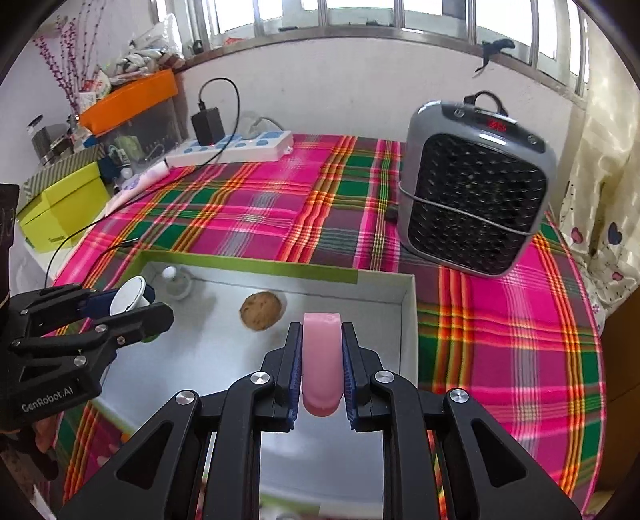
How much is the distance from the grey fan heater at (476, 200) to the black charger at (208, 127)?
Approximately 41.2 centimetres.
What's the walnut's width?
Approximately 3.2 centimetres.
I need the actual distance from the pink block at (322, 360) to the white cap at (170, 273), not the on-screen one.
Approximately 14.7 centimetres.
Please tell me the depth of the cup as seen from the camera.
Approximately 11.7 centimetres.
